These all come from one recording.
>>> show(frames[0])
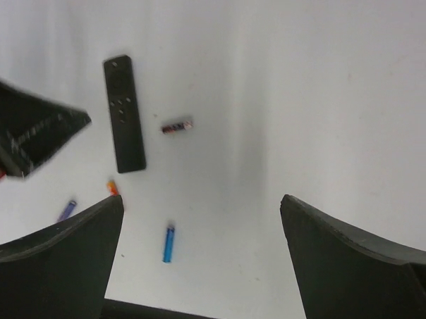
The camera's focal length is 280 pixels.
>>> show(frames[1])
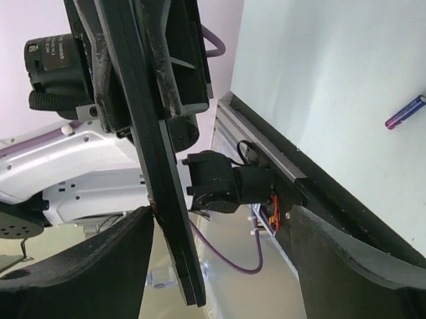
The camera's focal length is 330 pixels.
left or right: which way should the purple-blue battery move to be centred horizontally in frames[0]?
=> right
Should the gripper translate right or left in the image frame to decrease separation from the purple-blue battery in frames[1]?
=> right
